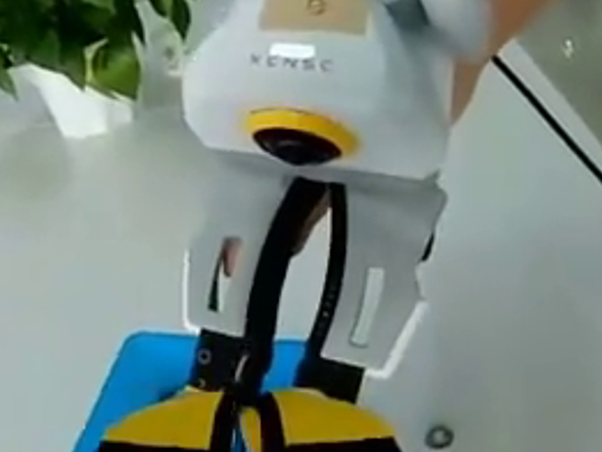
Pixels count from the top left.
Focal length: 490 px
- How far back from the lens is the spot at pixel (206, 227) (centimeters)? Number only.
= 17.0
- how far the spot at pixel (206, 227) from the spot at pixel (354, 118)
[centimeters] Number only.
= 8.0
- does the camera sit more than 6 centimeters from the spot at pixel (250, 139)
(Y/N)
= Y
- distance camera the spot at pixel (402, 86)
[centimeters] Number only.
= 10.6
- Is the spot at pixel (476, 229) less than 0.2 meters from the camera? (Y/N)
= N
